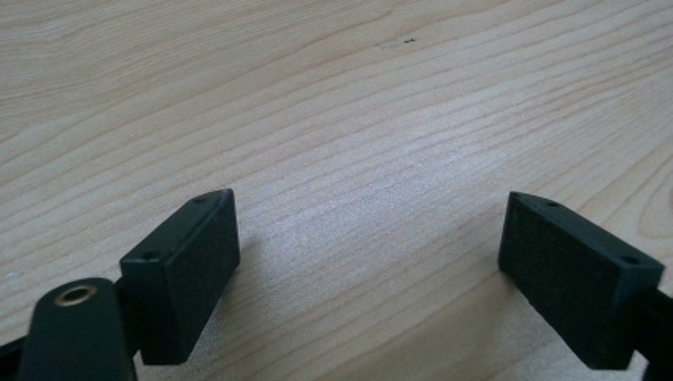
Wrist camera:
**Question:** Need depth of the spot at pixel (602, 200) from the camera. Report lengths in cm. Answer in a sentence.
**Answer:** It's about 11.8 centimetres away.

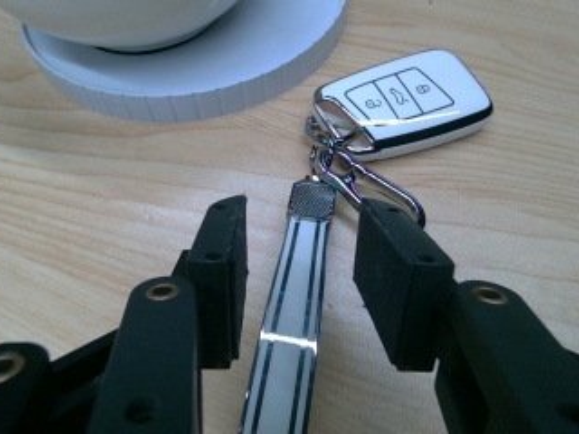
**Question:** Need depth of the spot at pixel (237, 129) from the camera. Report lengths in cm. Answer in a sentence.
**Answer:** It's about 16.9 centimetres away.

